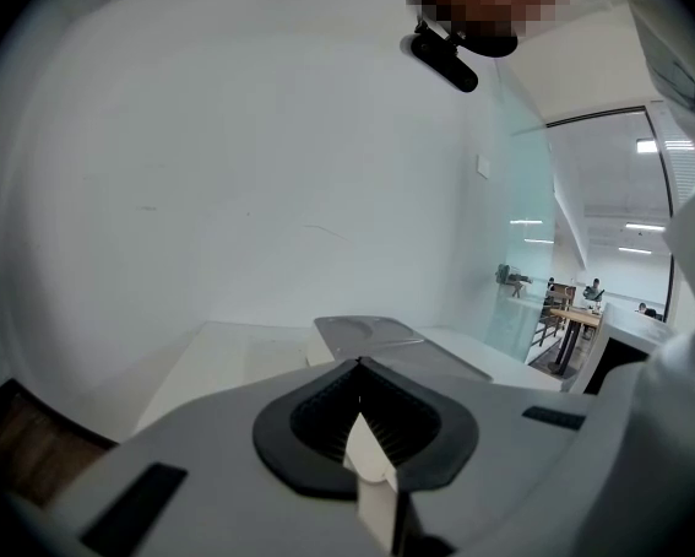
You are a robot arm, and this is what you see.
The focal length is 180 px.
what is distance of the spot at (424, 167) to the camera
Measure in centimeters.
49.6 centimeters
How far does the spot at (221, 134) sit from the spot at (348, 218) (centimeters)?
37.4 centimeters
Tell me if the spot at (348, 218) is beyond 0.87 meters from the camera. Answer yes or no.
no
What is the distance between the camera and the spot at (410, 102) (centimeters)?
43.5 centimeters
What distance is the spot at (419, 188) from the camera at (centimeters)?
50.4 centimeters
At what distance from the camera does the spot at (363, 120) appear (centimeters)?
40.9 centimeters
